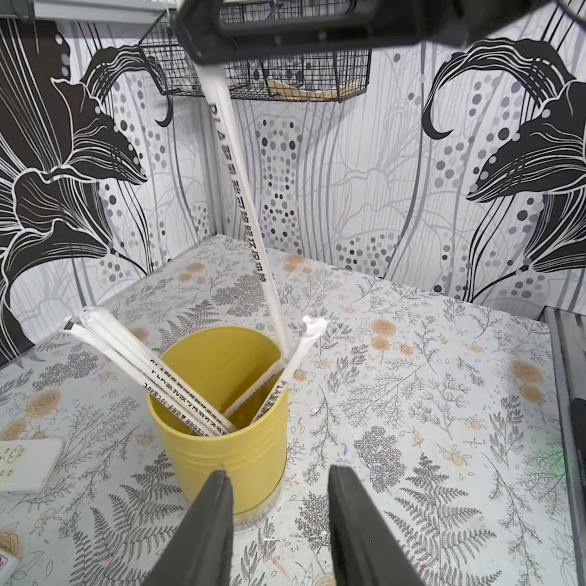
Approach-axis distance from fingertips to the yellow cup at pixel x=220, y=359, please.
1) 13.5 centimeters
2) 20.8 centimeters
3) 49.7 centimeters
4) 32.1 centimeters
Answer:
2
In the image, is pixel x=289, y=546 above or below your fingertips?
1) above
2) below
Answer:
2
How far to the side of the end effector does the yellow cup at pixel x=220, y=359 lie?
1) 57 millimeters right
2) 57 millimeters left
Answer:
2
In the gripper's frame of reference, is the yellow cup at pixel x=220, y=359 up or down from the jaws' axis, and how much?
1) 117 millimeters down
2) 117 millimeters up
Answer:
1
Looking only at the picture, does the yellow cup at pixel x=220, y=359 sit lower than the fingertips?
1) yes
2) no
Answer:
2
